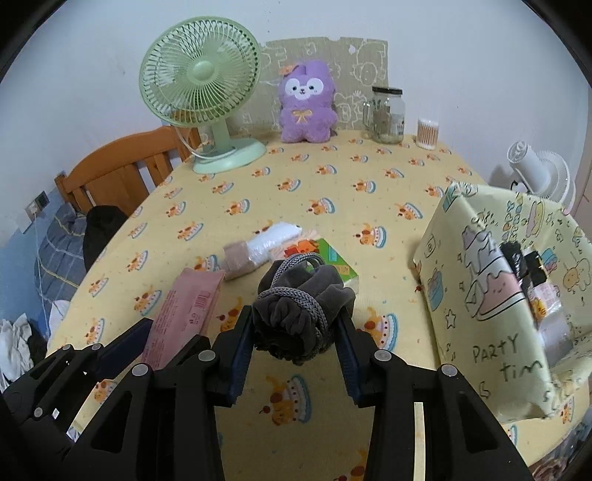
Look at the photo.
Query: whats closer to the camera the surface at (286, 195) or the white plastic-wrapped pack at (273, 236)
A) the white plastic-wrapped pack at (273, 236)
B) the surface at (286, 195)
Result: A
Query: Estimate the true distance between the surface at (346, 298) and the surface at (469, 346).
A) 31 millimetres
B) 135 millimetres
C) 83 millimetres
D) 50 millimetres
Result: C
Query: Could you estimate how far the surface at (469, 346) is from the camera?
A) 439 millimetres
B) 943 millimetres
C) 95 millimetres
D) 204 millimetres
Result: C
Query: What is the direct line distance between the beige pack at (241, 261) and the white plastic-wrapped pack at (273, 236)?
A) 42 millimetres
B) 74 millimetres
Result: A
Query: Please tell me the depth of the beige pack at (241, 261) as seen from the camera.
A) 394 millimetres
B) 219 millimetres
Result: B
